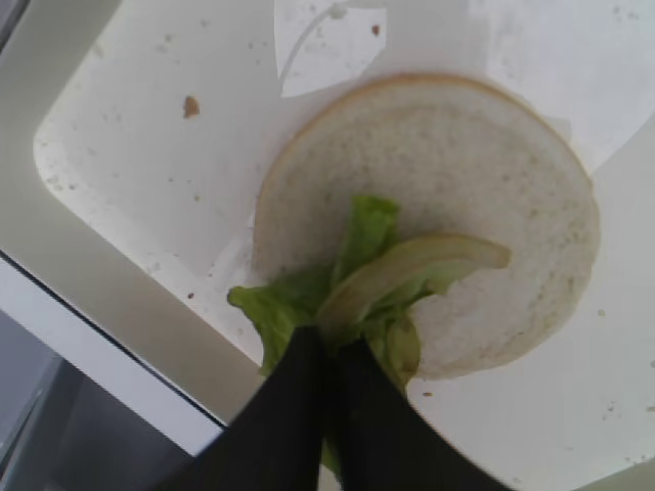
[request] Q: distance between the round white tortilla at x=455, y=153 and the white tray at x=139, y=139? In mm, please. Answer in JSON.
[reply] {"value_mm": 98}
